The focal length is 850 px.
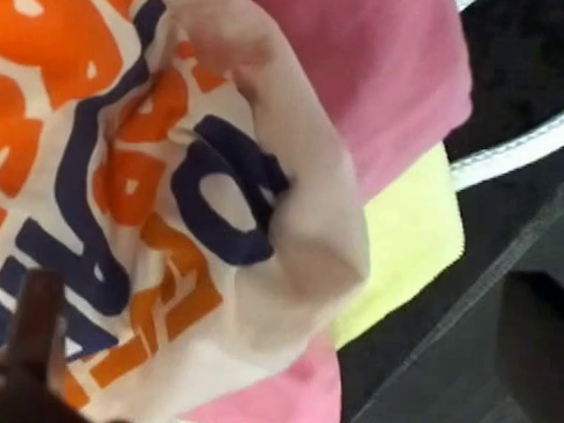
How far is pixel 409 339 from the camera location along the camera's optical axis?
45.7cm

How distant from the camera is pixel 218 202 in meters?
0.239

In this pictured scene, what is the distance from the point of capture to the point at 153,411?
0.255 meters

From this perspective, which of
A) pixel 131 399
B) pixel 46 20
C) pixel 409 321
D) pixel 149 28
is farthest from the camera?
pixel 409 321

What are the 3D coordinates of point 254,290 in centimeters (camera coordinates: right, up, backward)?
(-0.8, -2.2, -24.1)

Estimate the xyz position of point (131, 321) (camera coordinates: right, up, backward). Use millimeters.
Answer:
(-44, -32, -247)

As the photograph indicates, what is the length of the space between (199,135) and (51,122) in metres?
0.042

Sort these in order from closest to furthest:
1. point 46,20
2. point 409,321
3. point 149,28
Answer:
point 46,20
point 149,28
point 409,321

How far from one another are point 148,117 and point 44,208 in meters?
0.039

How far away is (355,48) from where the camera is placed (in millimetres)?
262

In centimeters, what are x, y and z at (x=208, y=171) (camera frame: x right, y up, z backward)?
(-2.1, 1.1, -23.8)

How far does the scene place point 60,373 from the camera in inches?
5.66

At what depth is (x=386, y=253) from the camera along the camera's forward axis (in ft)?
1.201

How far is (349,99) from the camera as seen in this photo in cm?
26.6

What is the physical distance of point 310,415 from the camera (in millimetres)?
363

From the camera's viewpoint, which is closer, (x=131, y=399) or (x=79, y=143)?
(x=79, y=143)

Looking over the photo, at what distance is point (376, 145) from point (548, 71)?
170 millimetres

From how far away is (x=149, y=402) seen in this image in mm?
253

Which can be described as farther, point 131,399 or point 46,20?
point 131,399

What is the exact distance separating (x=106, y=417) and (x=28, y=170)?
0.276ft

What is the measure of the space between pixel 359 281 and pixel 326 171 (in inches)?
1.24
